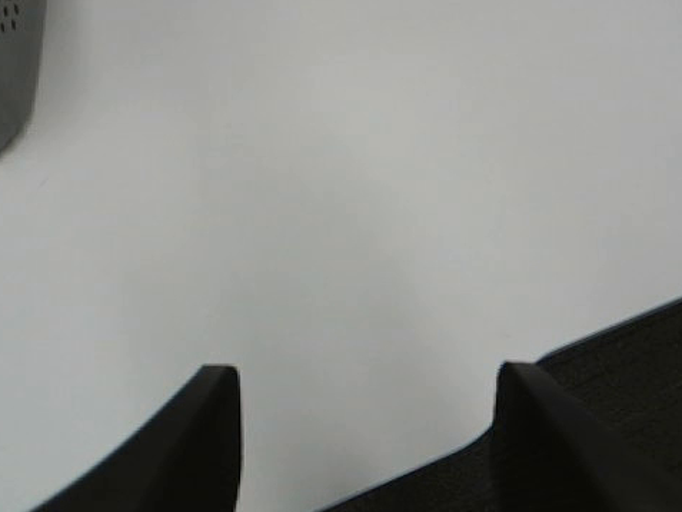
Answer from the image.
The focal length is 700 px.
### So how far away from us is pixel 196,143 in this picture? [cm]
38.7 cm from the camera.

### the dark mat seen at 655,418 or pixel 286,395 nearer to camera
Pixel 286,395, by the look of it.

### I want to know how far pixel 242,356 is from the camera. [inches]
I'd say 13.5 in.

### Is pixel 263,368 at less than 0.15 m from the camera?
No

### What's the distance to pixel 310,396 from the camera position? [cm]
About 33.6 cm from the camera.

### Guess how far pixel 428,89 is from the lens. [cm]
The camera is 40.0 cm from pixel 428,89.

